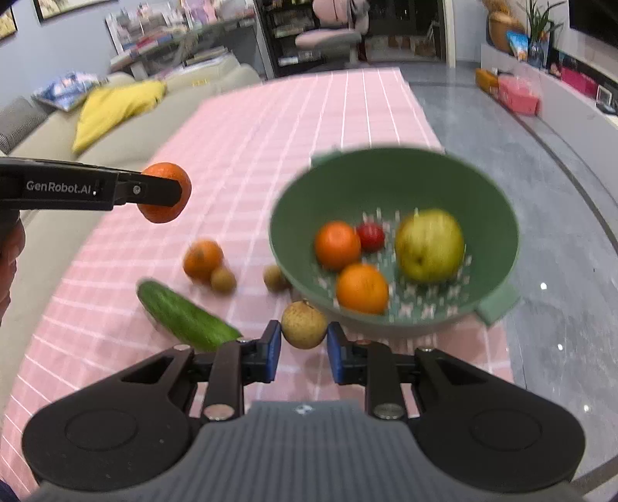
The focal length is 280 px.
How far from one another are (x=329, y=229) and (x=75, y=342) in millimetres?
362

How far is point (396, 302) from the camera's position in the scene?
0.25 m

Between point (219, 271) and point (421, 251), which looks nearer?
point (421, 251)

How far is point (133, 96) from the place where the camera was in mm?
979

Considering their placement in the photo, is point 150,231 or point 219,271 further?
point 150,231

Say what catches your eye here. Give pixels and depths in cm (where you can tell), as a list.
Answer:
- cucumber (185,319): 23.6 cm
- small red fruit (370,236): 27.7 cm
- small brown fruit (304,324): 13.8 cm
- beige sofa (50,216)
- yellow-green pear (430,245): 21.2 cm
- green colander (394,178): 28.6 cm

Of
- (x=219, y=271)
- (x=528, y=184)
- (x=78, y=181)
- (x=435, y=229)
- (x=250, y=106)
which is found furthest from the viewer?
(x=528, y=184)

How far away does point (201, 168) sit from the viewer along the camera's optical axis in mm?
493

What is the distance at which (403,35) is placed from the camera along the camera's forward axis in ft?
8.98

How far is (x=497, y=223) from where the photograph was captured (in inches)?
7.99

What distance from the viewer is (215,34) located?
151.6cm

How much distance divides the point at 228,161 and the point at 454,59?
8.941 feet

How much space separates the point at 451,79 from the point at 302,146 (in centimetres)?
212.6

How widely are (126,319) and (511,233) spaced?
40.1cm

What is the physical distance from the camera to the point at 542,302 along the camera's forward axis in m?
0.59

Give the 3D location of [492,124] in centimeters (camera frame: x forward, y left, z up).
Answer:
(119.7, -100.6, 73.8)

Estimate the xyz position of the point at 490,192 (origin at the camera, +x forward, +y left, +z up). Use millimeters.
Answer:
(211, -161, 61)

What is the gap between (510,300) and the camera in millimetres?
142
